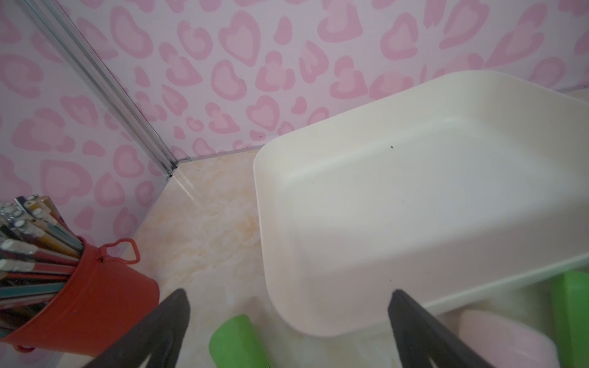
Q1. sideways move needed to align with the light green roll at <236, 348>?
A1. For the light green roll at <236, 348>: 4.7 cm left.

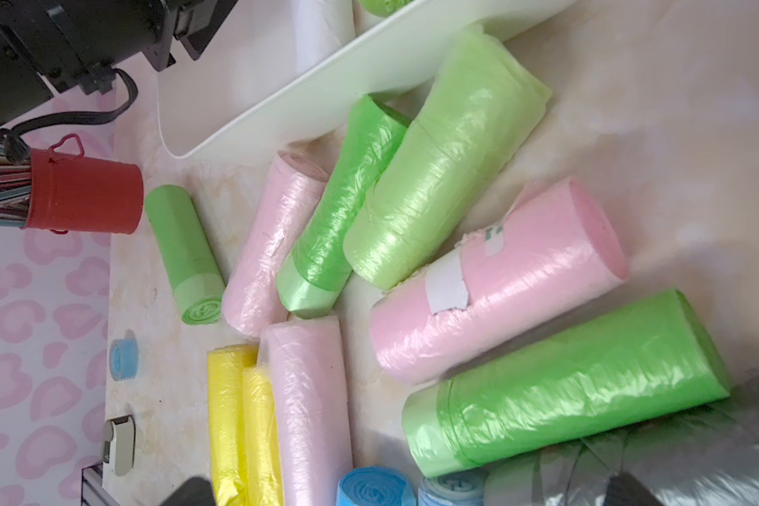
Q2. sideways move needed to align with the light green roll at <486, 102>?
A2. For the light green roll at <486, 102>: 3.8 cm right.

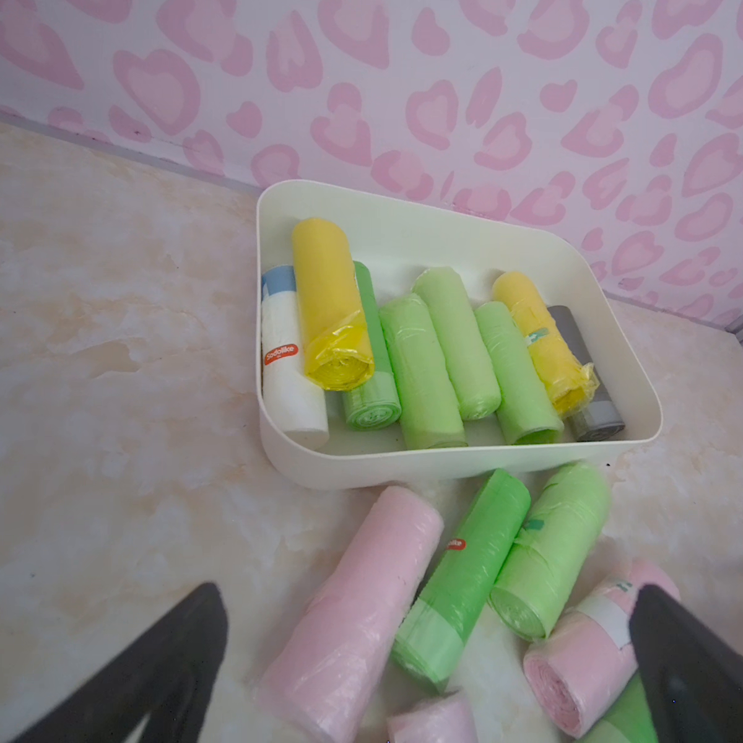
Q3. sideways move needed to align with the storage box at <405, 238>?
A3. For the storage box at <405, 238>: 2.3 cm left.

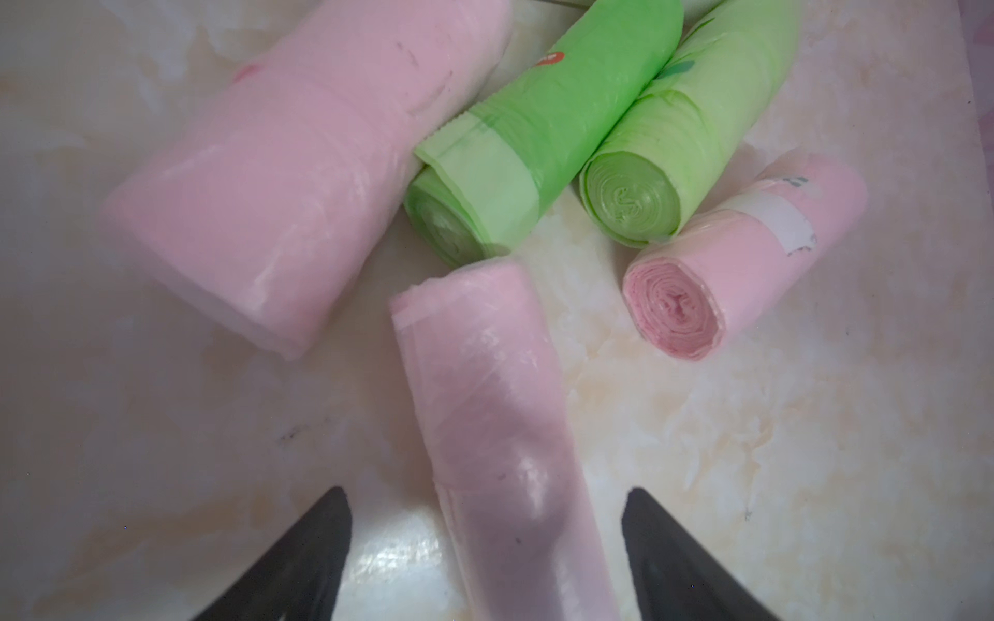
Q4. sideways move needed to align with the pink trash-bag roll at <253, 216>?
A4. For the pink trash-bag roll at <253, 216>: 5.4 cm left.

